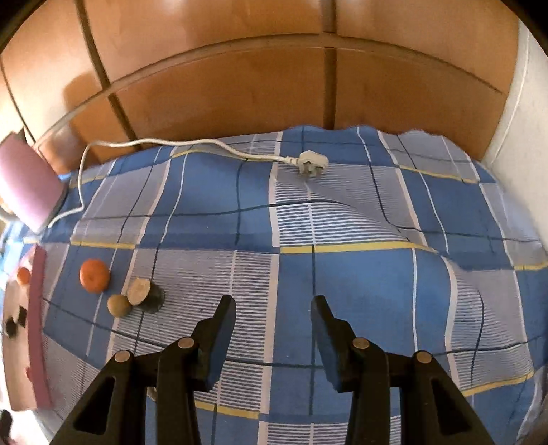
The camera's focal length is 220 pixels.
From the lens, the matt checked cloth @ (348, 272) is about 0.190 m away.
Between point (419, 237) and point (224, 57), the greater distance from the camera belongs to point (224, 57).
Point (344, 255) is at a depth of 0.195 m.
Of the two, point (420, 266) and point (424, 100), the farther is point (424, 100).
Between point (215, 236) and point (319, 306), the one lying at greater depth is point (215, 236).
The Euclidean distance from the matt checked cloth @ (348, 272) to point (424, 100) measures 0.332 m.
